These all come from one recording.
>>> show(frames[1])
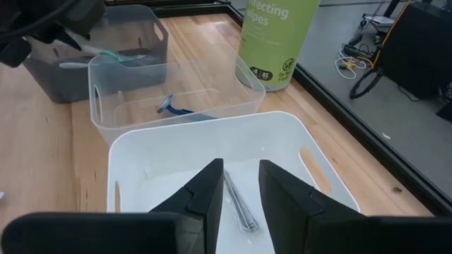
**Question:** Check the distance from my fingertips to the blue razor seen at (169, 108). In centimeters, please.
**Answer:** 25.2 cm.

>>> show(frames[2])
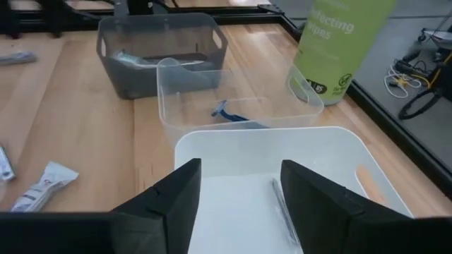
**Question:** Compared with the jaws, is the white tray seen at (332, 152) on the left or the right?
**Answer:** Right.

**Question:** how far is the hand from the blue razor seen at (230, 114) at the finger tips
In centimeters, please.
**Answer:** 26.4 cm.

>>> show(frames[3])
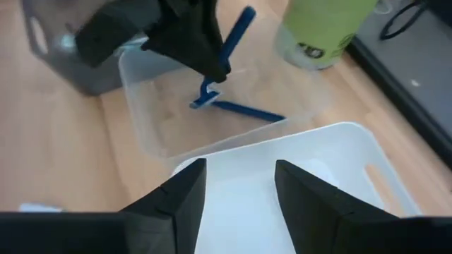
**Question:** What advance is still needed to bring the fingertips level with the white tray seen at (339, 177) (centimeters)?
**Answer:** 12.9 cm.

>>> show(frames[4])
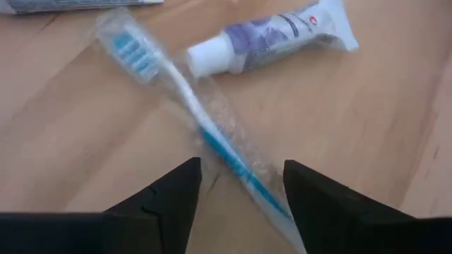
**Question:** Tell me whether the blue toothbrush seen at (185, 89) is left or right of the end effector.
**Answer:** Left.

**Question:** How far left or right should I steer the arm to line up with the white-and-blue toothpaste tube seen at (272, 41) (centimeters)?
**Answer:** Right 1.4 cm.

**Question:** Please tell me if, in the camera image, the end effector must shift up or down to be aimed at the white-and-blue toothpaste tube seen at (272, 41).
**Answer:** Up.

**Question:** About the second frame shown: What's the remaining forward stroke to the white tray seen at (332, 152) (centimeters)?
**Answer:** 14.6 cm.

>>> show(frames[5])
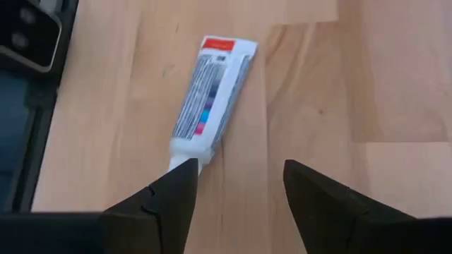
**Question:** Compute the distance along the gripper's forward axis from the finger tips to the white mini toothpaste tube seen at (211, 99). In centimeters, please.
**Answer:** 3.3 cm.

